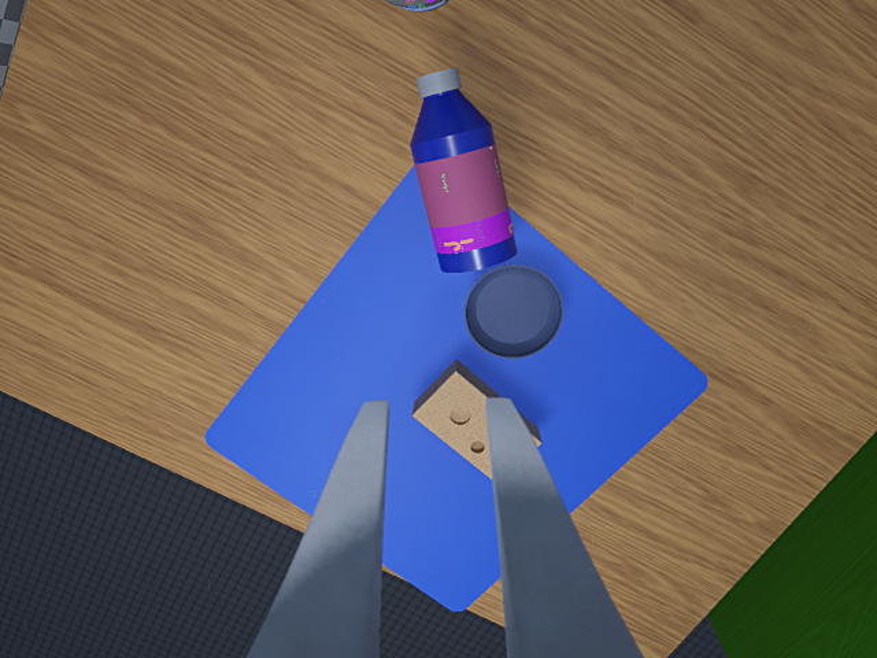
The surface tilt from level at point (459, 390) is 0 degrees.
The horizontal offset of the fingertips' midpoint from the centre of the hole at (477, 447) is 0.213 metres.
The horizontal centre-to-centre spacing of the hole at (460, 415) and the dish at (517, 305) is 0.097 metres.
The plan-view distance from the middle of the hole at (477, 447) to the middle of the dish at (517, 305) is 0.121 metres.
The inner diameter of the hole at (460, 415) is 0.018 metres.
